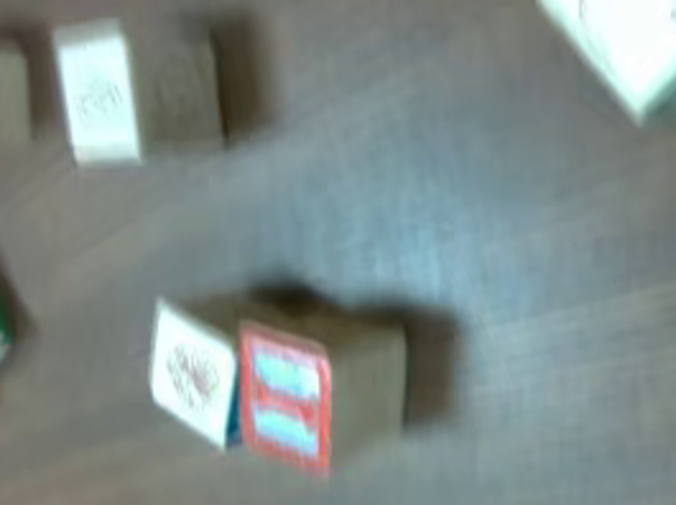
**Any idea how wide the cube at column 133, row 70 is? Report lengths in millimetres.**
39 mm

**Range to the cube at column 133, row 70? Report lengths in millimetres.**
208 mm

